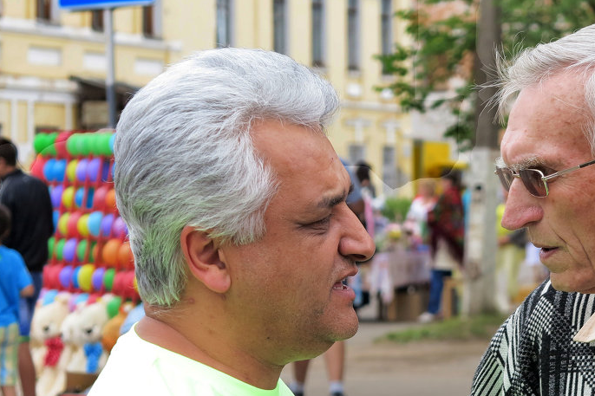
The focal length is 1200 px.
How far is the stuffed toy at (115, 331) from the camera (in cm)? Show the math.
Opposite edges: (131, 303), (103, 349)
Physical size: about 32.9 cm
Apparent size = sqrt((131 - 103)^2 + (349 - 303)^2) = 54 px
Depth = focal length * physical size / apparent size = 1200 * 32.9 / 54 = 731.1 cm
